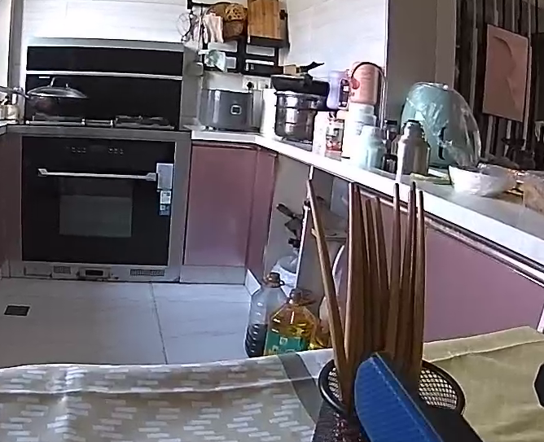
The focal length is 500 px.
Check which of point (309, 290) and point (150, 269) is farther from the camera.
Measured from the camera, the farther of point (309, 290) and point (150, 269) is point (150, 269).
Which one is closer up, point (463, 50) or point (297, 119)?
Between point (463, 50) and point (297, 119), the lens is nearest to point (297, 119).
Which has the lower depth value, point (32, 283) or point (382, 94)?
In the depth comparison of point (32, 283) and point (382, 94), the closer one is point (382, 94).
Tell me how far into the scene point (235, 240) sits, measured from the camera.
The z-distance from the camera to point (235, 240) is 2.62 meters.
